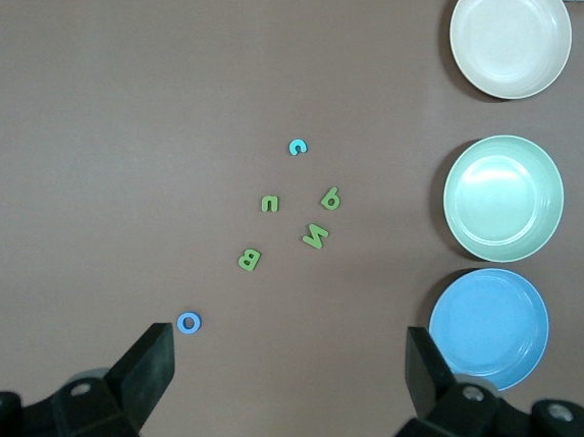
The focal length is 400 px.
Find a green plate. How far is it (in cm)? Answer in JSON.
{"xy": [502, 195], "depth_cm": 63.0}
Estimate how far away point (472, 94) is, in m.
0.628
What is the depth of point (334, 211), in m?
0.611
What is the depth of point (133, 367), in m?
0.121
